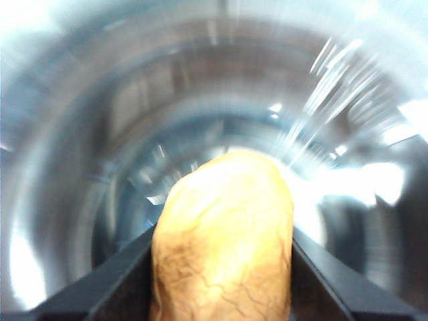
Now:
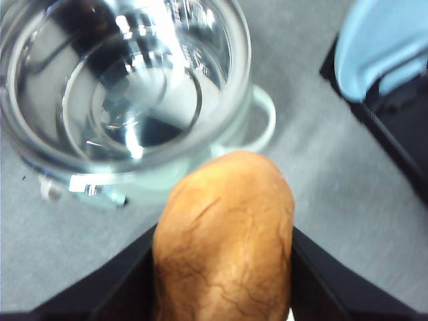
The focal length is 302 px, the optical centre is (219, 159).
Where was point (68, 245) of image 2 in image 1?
out of view
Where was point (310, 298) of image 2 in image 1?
on the gripper
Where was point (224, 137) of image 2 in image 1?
out of view
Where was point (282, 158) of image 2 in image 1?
out of view
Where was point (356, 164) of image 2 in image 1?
out of view
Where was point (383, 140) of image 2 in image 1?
out of view
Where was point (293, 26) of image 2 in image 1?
out of view
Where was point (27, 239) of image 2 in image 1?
out of view
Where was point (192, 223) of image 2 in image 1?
moved
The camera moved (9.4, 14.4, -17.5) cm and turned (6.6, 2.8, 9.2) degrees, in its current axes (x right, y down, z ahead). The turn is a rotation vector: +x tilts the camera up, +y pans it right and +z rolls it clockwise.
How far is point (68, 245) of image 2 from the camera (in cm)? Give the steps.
Match in image 1: out of view, so can't triangulate
Depth ~ 35.7 cm
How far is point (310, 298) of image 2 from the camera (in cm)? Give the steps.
Match in image 1: it moves with the camera, so can't triangulate
Depth ~ 8.7 cm
